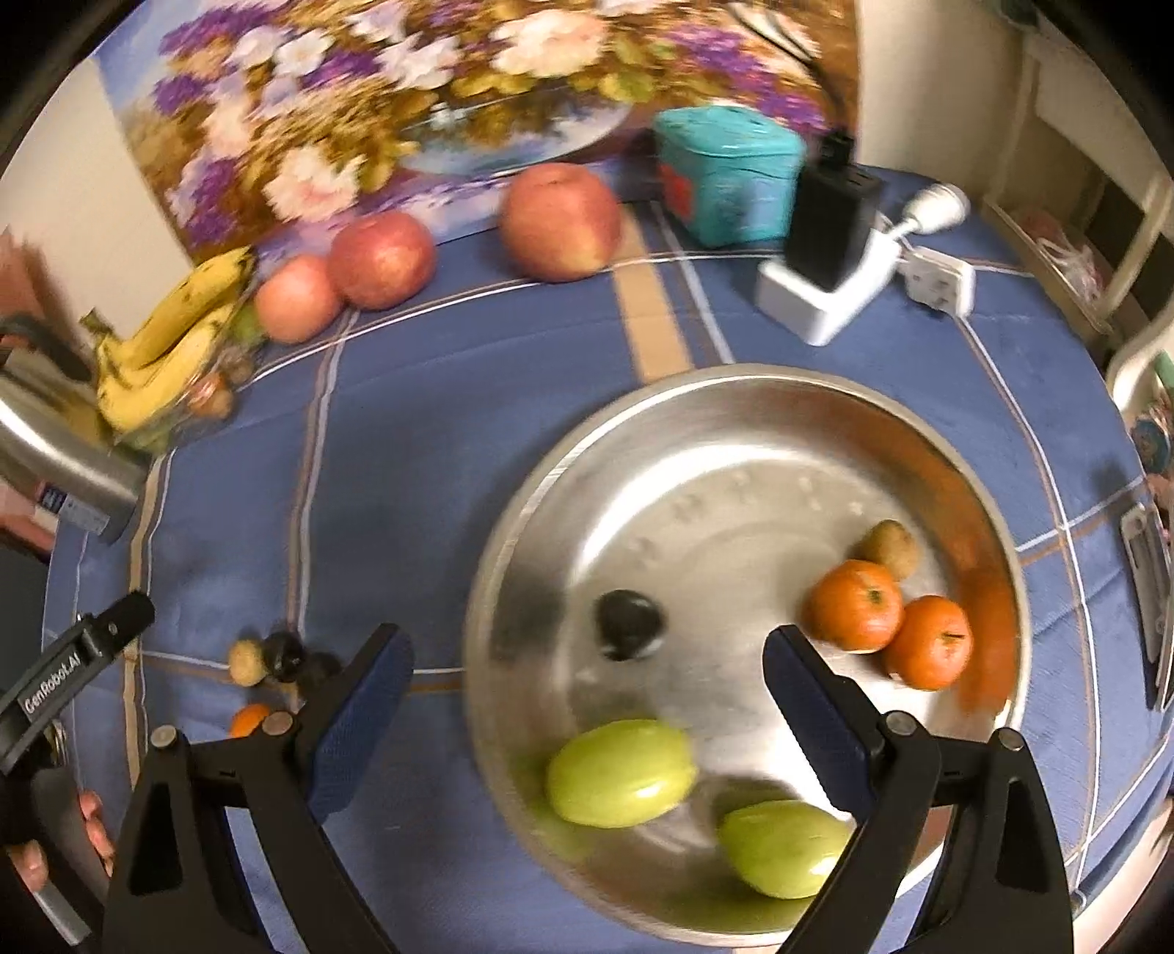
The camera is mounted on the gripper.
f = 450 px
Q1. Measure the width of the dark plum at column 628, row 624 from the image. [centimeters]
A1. 2.5 centimeters.

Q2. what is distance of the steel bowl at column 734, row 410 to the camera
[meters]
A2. 0.183 meters.

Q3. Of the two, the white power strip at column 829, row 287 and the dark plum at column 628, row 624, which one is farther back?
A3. The white power strip.

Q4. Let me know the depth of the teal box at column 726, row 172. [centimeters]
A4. 19.8 centimeters.

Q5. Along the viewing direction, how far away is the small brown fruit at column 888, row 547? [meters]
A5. 0.149 meters.

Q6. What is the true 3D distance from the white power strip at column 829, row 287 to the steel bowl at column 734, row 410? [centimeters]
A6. 9.7 centimeters.

